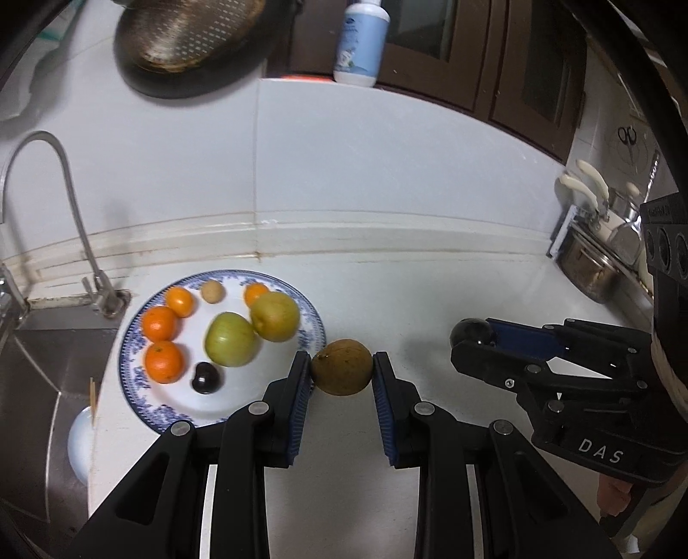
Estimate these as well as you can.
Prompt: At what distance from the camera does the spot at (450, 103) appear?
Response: Approximately 34.5 centimeters

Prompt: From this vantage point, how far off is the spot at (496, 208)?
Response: Approximately 43.7 centimeters

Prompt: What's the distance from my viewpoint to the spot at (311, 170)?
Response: Approximately 32.2 centimeters

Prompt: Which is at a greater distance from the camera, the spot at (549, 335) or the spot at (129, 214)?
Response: The spot at (129, 214)

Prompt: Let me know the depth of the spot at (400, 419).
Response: Approximately 7.5 centimeters

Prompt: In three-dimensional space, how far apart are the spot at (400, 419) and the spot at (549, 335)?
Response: Approximately 11.4 centimeters

